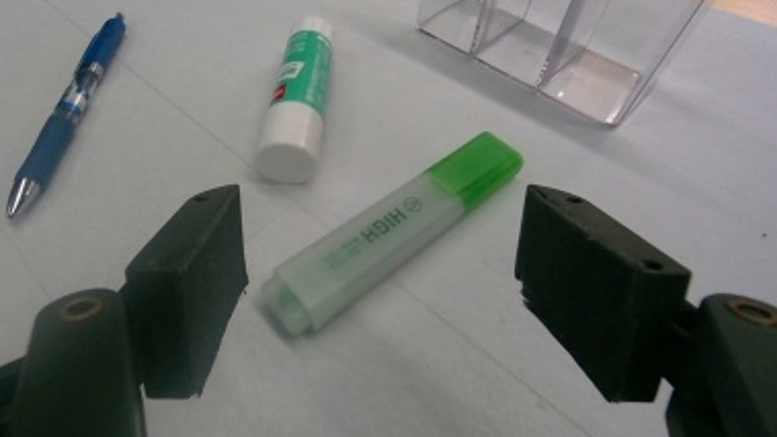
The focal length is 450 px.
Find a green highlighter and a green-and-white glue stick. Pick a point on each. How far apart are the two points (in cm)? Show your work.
Green highlighter: pixel (394, 228), depth ≈ 16.4 cm
Green-and-white glue stick: pixel (298, 99), depth ≈ 19.2 cm
Difference across the image ≈ 6.5 cm
Depth difference = 19.2 - 16.4 = 2.8 cm
Total distance = sqrt(difference across the image^2 + depth difference^2) = sqrt(6.5^2 + 2.8^2) = 7.1 cm
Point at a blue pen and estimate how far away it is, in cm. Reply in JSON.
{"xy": [66, 109], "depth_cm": 21.1}
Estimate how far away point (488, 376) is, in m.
0.15
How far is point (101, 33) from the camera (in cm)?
25.1
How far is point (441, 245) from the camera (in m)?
0.18
